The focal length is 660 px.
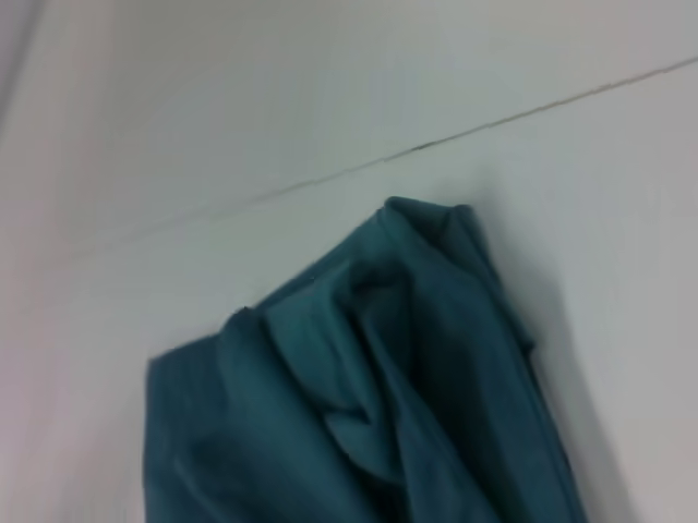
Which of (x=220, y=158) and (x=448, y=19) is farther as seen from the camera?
(x=220, y=158)

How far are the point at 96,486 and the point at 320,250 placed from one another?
0.26 meters

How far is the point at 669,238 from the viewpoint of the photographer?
0.31m

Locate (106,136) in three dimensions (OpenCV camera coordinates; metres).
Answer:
(-0.279, -0.144, 0.744)

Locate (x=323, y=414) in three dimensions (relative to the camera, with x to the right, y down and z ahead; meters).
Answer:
(-0.017, 0.080, 0.352)

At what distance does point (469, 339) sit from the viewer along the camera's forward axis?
34.1cm

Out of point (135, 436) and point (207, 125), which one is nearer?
point (135, 436)

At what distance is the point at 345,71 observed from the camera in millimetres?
516

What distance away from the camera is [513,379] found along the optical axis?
0.32 meters

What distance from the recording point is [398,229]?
37.1 centimetres

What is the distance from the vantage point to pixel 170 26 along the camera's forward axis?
0.75m

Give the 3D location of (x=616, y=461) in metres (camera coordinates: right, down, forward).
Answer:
(0.115, 0.086, 0.292)

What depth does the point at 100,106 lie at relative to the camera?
0.79 meters

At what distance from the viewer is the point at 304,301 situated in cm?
36.8

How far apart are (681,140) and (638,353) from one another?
0.11 metres

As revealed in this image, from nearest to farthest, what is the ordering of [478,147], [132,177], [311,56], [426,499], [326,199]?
1. [426,499]
2. [478,147]
3. [326,199]
4. [311,56]
5. [132,177]

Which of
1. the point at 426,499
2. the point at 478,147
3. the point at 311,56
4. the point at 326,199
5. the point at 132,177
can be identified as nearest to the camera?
the point at 426,499

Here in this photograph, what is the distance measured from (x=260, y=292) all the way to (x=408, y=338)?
0.16m

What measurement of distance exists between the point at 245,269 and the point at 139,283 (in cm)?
13.8

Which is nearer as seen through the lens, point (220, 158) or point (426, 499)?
point (426, 499)

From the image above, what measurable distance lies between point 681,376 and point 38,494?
508mm

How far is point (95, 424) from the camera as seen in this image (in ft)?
1.79

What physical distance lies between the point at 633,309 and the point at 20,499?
20.67 inches
